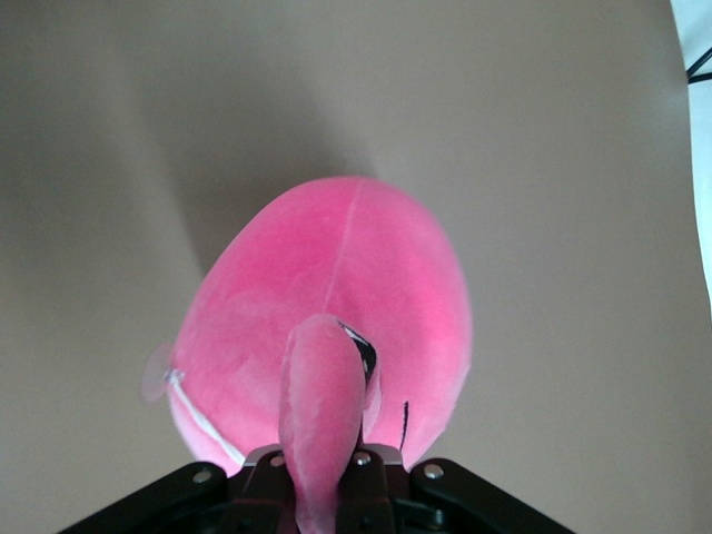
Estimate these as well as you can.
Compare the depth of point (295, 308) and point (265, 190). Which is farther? point (265, 190)
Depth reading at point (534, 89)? 14.8 in
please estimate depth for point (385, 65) 14.4 in
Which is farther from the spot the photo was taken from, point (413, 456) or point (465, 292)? point (465, 292)
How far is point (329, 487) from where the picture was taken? 4.4 in
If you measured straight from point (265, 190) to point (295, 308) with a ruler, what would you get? 6.5 in
